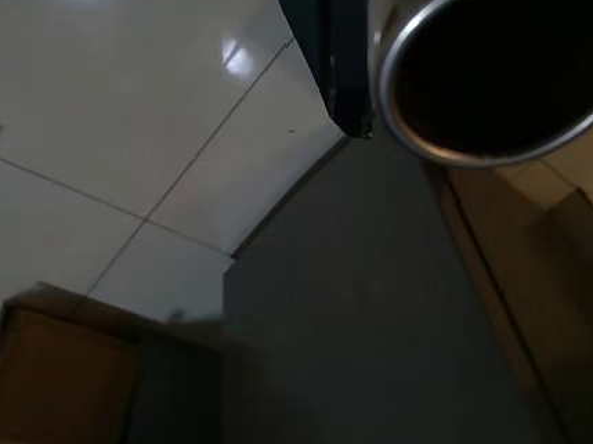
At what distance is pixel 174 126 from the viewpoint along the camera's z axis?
3.112 ft

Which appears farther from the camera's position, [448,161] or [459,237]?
[459,237]

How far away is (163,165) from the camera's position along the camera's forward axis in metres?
1.002

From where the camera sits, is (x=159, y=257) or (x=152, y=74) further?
(x=159, y=257)

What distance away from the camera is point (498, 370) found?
557mm

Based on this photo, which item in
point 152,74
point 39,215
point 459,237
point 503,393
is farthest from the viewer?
point 39,215

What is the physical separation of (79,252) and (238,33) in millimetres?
570

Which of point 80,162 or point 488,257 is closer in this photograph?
point 488,257

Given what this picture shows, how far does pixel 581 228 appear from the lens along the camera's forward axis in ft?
3.605

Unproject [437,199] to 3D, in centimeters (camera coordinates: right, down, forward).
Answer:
(19.3, -3.0, 73.6)

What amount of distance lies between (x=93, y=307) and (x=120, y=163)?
40.7 cm

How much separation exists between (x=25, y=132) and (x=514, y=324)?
2.687ft

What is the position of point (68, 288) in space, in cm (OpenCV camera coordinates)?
(-48.5, 14.1, 119.1)

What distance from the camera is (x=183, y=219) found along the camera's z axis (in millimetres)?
1095

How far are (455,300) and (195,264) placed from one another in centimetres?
68.1

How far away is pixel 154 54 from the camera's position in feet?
2.816

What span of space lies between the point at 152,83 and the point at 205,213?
11.56 inches

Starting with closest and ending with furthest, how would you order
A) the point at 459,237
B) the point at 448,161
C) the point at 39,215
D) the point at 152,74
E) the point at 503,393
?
1. the point at 448,161
2. the point at 503,393
3. the point at 459,237
4. the point at 152,74
5. the point at 39,215

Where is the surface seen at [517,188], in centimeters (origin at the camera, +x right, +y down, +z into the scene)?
(46.3, -6.9, 110.7)

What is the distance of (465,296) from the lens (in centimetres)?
63.0

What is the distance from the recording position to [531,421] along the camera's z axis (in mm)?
509

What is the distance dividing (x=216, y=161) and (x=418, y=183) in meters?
0.401

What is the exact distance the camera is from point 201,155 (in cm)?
99.5
